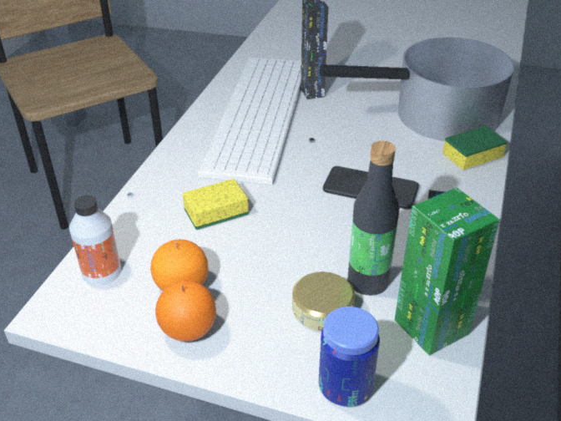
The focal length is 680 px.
| distance from the keyboard seen at [255, 123] to the box seen at [444, 268] (metres) | 0.597 |
| greater camera distance (the bottle seen at [94, 242], the box seen at [444, 268]) | bottle |
| depth reading for the keyboard seen at [255, 123] (metres) | 1.280 |
| d_depth(pixel [257, 161], pixel [282, 259]) (metres) | 0.166 |
